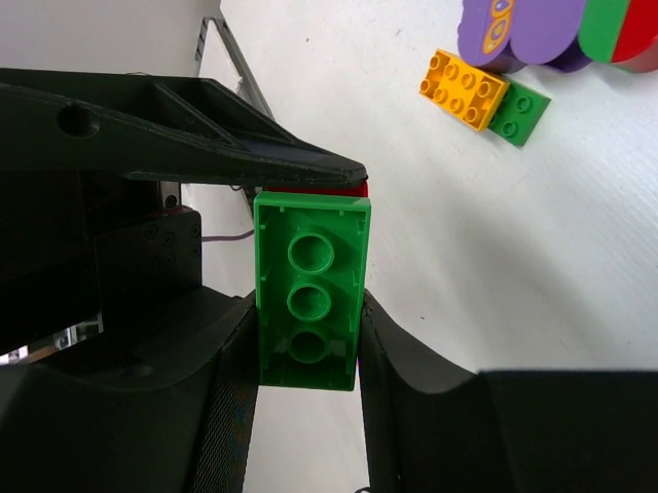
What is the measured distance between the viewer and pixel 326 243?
11.5cm

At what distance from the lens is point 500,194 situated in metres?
0.28

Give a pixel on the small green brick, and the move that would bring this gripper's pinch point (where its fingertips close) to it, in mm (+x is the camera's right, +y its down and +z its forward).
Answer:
[517,113], offset (124, -104, 101)

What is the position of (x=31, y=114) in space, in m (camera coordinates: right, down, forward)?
(-0.073, -0.034, 0.098)

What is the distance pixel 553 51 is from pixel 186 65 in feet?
2.57

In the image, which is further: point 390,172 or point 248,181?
point 390,172

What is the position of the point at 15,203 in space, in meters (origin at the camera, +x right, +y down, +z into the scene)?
(-0.093, -0.014, 0.118)

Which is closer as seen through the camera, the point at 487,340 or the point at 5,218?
the point at 5,218

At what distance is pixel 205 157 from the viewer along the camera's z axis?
0.11 metres

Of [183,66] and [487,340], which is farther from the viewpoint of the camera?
[183,66]

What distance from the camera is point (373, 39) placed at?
0.37 metres

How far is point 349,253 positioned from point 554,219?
18.3 centimetres

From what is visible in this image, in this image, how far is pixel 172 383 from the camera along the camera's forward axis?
64mm

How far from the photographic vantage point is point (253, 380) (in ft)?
0.39

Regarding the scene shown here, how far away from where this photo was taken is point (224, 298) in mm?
184

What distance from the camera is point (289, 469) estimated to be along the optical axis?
61.0 centimetres

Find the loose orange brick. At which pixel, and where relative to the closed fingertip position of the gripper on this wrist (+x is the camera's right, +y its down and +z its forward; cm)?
(463,87), offset (9.2, -12.2, 10.8)

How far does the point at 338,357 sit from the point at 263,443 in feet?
2.13

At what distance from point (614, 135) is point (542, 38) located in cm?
6.5
